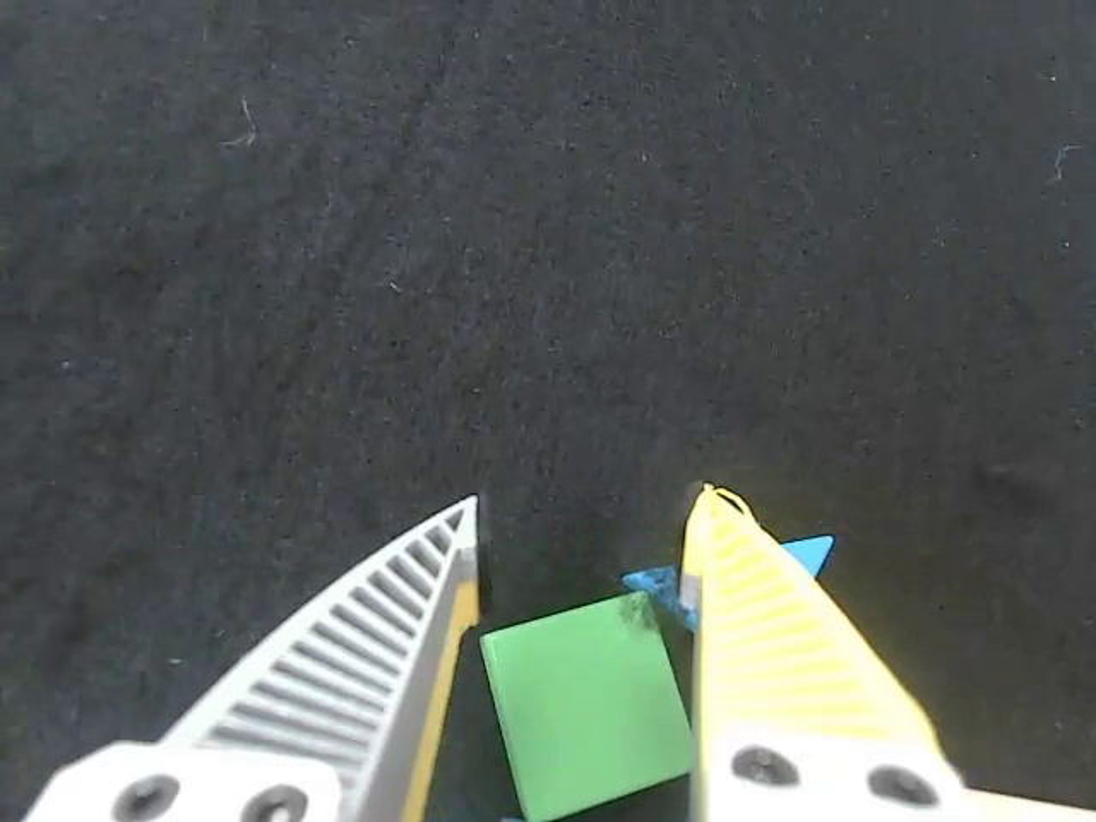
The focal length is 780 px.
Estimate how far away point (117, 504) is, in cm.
15.9
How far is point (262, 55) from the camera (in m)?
0.198
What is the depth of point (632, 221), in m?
0.199
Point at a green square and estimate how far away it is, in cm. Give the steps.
Pixel: (583, 702)
Endpoints: (504, 731), (676, 682)
Size in the image = √((676 − 504)² + (731 − 682)²) = 179 px
Real size ≈ 3.5 cm
Distance from the camera = focal length × real size / size in the image = 780 × 3.5 / 179 = 15.3 cm
